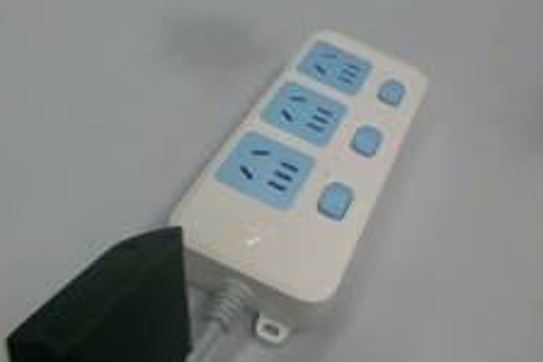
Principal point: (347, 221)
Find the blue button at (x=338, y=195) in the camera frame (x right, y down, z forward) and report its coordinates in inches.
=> (-0.2, -0.4, 9.0)
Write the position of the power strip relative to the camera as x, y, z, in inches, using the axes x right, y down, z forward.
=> (-1.2, -0.1, 8.5)
